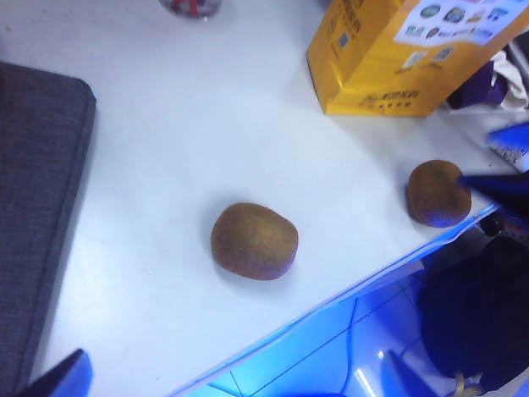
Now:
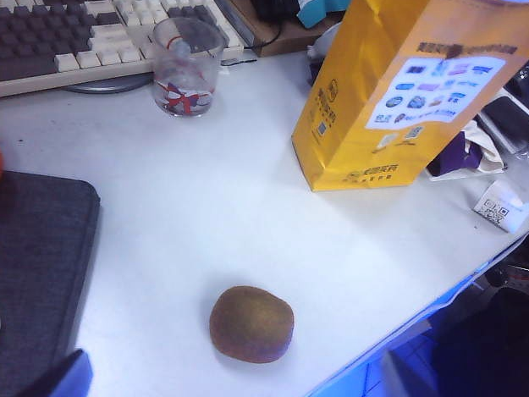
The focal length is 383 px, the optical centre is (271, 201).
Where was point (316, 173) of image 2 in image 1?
[330, 94]
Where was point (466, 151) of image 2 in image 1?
[492, 84]
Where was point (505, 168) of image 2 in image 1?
[528, 107]
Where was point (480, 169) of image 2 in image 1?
[502, 106]
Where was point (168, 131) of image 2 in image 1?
[172, 33]
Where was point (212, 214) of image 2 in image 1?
[216, 128]
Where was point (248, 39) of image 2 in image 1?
out of view
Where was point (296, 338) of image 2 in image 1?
[298, 260]
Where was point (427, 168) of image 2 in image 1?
[448, 99]
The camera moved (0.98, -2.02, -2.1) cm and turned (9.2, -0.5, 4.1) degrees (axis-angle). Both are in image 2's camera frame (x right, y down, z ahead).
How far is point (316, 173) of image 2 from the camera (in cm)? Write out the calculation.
Same point in image 1: (330, 94)
Lens distortion: small
Corrected for the turn = (330, 94) rotated by (-9.2, 0.5, -4.1) degrees = (326, 154)
Parallax in y = 154 − 173 = -19 px
Pixels from centre = 154 − 201 = -47 px
Depth = (focal length × move down − pixels from centre × move ahead) / parallax = (383 × (-2.02) − (-47) × (-2.1)) / (-19) = (-773.66 − 98.7) / (-19) = -872.36 / (-19) = 45.9 cm
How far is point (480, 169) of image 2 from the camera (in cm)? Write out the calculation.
Same point in image 1: (502, 106)
Lens distortion: small
Corrected for the turn = (502, 106) rotated by (-9.2, 0.5, -4.1) degrees = (495, 153)
Parallax in y = 153 − 169 = -16 px
Pixels from centre = 153 − 201 = -48 px
Depth = (focal length × move down − pixels from centre × move ahead) / parallax = (383 × (-2.02) − (-48) × (-2.1)) / (-16) = (-773.66 − 100.8) / (-16) = -874.46 / (-16) = 54.7 cm
